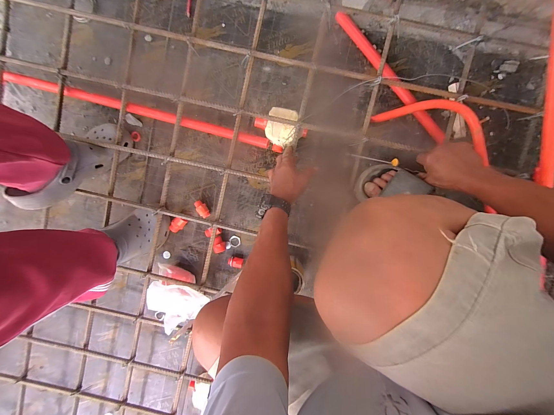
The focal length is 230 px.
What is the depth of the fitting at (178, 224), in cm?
66.5
